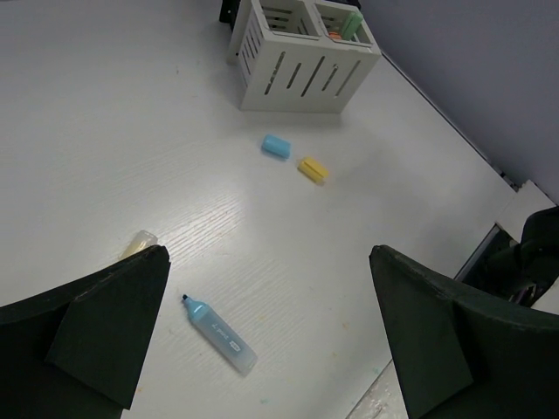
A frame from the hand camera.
The gripper's remaining advance to be level with the blue chunk is 308 mm.
In the photo, the white slatted box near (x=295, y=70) is found to the right of the gripper.
As far as I can tell, the white slatted box is 481 mm from the camera.
